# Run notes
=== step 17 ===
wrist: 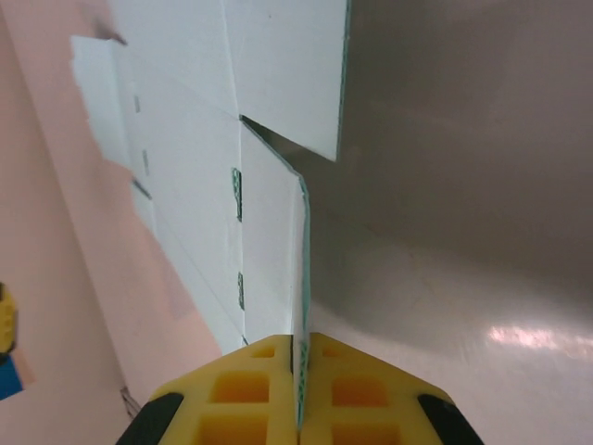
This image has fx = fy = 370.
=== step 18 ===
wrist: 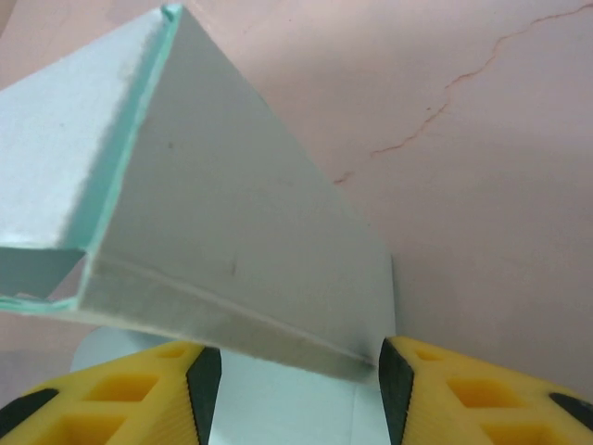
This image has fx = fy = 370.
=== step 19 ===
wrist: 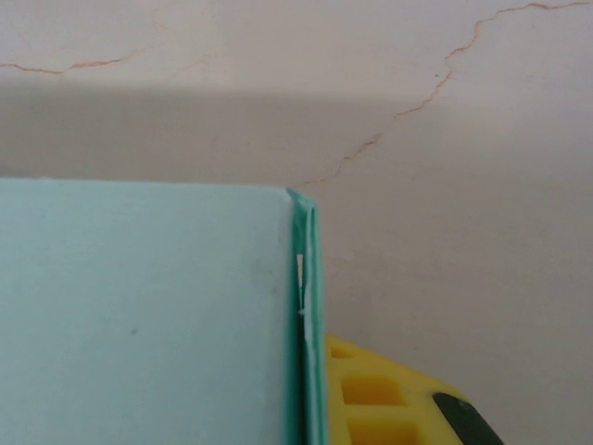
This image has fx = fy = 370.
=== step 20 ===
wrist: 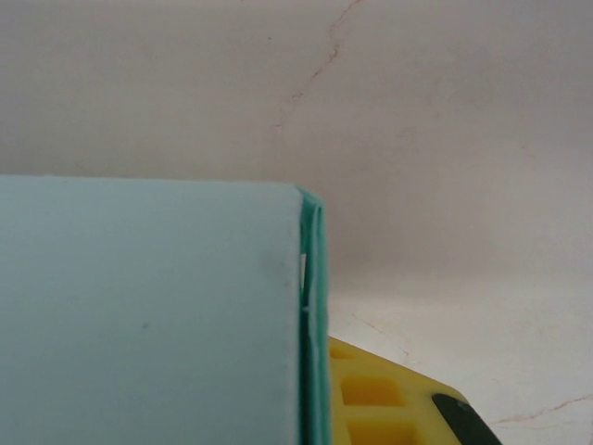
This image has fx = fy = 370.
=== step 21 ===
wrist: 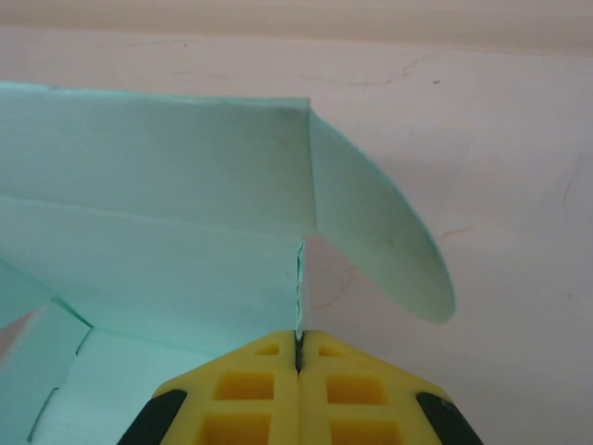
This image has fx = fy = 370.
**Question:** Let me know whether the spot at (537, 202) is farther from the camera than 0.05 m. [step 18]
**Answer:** yes

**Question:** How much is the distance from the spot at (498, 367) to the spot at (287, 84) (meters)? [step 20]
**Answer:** ~0.129 m

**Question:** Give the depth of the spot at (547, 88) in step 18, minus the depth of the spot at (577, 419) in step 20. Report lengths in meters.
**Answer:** -0.025 m

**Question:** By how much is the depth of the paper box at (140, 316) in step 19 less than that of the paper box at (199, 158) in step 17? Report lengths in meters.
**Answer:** 0.130 m

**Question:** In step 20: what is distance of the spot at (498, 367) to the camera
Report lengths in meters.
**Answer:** ~0.136 m

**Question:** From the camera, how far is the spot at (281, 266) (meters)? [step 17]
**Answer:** ~0.126 m

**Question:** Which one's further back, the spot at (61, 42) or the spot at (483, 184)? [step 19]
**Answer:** the spot at (61, 42)

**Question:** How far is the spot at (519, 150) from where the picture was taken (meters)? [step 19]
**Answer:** ~0.143 m

